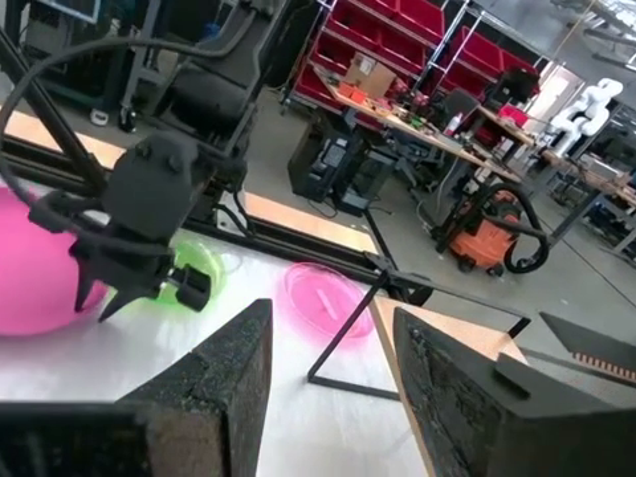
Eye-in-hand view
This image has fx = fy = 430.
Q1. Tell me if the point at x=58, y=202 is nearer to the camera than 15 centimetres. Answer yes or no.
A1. no

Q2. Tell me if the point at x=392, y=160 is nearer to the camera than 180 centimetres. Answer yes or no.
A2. no

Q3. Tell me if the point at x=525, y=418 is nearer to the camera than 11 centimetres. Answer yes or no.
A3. yes

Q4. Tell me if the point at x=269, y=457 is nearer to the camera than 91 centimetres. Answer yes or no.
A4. yes

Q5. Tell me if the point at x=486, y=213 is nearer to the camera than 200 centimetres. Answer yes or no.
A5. no

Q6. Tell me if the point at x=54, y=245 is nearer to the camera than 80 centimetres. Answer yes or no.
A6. yes

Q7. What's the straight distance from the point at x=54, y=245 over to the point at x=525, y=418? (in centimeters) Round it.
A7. 52 centimetres

